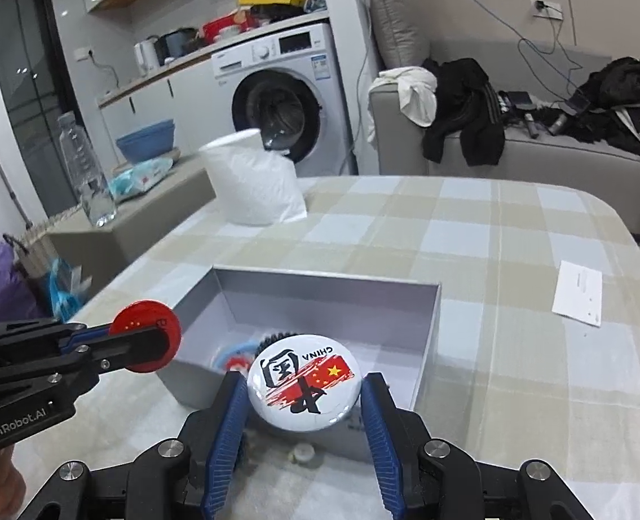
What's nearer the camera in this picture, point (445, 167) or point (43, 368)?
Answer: Point (43, 368).
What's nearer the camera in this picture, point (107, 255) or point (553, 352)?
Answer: Point (553, 352).
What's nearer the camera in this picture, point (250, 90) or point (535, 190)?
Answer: Point (535, 190).
